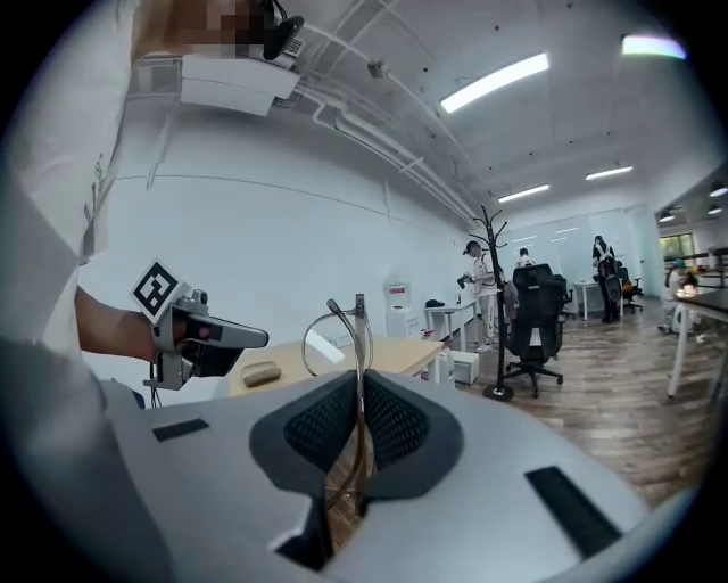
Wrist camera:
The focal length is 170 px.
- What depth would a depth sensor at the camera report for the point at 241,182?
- 3.8 ft
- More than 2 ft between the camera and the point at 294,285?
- yes
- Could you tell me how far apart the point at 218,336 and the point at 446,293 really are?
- 11.5 ft
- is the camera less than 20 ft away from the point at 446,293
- yes
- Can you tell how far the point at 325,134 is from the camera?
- 5.8 ft
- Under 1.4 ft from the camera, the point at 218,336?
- yes
